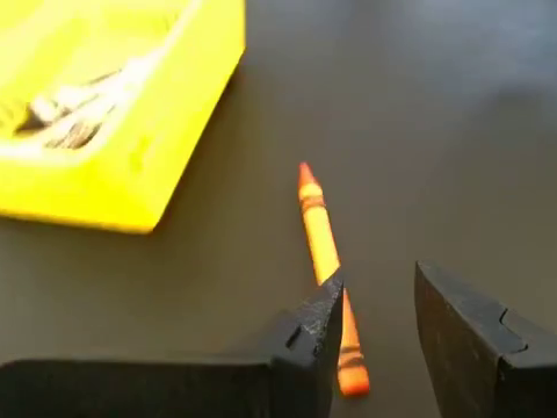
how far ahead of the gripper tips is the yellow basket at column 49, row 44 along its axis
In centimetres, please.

11.9 centimetres

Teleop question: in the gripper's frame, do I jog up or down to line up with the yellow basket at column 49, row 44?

up

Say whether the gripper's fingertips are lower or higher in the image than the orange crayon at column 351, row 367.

higher

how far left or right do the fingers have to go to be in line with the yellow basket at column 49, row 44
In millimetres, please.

left by 163 millimetres

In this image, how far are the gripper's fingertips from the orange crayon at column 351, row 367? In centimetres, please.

3.1 centimetres

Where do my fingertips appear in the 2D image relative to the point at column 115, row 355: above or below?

above

